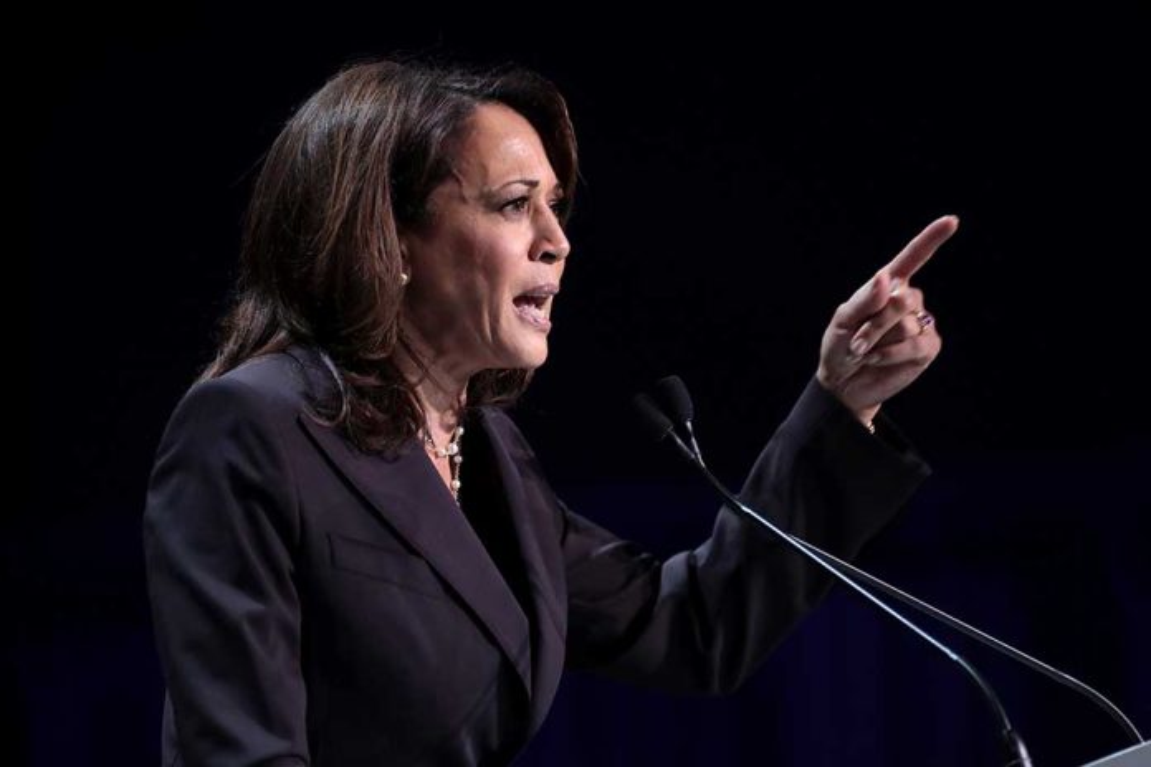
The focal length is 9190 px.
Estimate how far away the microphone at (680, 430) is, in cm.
640.4
